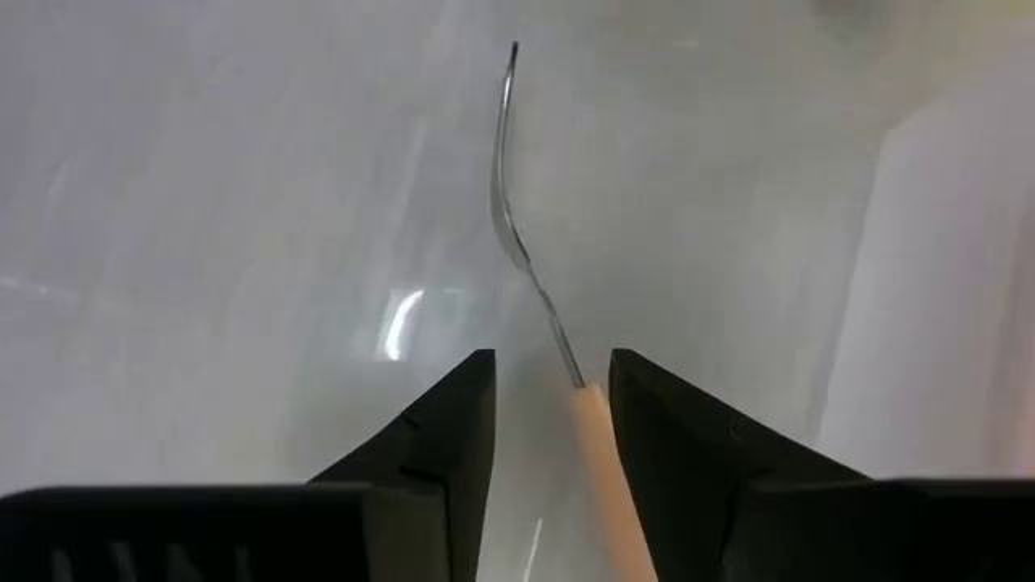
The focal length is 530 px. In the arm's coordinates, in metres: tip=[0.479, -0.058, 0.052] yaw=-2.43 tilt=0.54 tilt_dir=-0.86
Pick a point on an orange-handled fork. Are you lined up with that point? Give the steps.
Orange-handled fork: pixel (600, 445)
Going straight down, the gripper lands at: (550, 379)
Offset right in the image ≈ 0.015 m
Offset up in the image ≈ -0.019 m
Image right, in the arm's axes = (cos(yaw), sin(yaw)) = (cos(-2.43), sin(-2.43)) = (-0.757, -0.653)
Image up, in the arm's axes = (-sin(yaw), cos(yaw)) = (0.653, -0.757)
Move = offset right × image right + offset up × image up = 0.015 × (-0.757, -0.653) + (-0.019) × (0.653, -0.757) = (-0.024, 0.005) m
Goal = tip + move = (0.479, -0.058) + (-0.024, 0.005) = (0.455, -0.053) m
Length of the move = √((-0.024)² + 0.005²) = 0.025 m
Lined up (within 0.02 m)? 0.025 ≥ 0.02, so no
